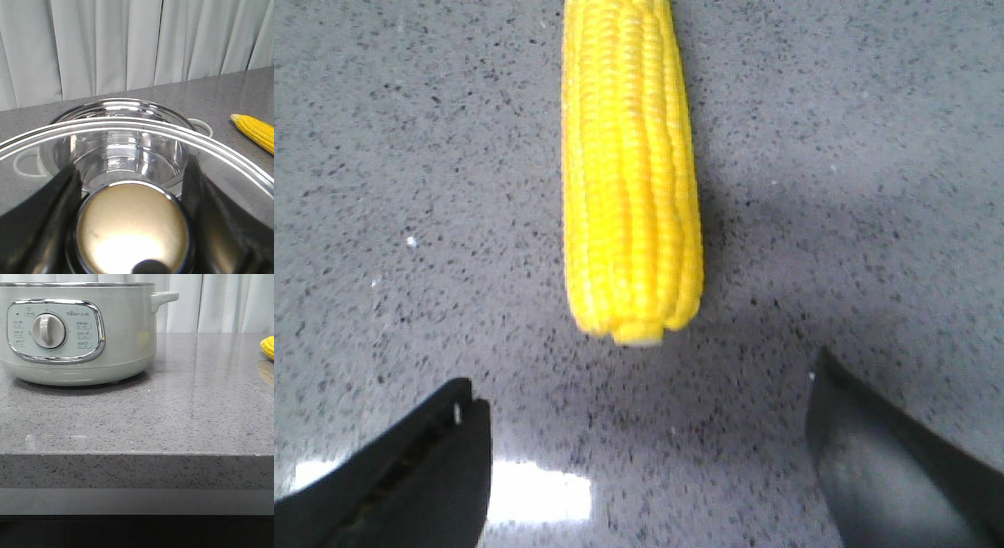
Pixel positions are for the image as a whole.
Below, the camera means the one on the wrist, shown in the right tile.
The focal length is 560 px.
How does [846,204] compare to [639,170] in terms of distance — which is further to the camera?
[846,204]

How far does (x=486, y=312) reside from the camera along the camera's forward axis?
230 mm

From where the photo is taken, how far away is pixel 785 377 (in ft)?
0.753

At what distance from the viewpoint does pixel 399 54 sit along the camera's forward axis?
0.822ft

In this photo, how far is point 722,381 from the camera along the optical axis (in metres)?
0.228

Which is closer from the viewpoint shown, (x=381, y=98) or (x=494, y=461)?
(x=494, y=461)

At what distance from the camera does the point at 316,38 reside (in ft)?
0.822

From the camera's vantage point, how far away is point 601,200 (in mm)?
196

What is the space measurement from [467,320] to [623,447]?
81 millimetres

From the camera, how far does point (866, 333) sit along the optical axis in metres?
0.234

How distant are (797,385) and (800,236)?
6.2 cm

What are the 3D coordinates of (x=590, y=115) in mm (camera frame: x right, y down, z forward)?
(-16, -53, 203)

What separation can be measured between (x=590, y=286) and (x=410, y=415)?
0.333 feet

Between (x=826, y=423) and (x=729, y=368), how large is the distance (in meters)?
0.124

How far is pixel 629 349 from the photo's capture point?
0.229 metres

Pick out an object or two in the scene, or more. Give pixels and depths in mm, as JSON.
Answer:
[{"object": "corn", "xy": [631, 173], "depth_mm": 197}]

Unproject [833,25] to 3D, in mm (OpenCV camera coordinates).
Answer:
(91, -108, 261)

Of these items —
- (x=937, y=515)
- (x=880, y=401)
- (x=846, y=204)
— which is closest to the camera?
(x=937, y=515)
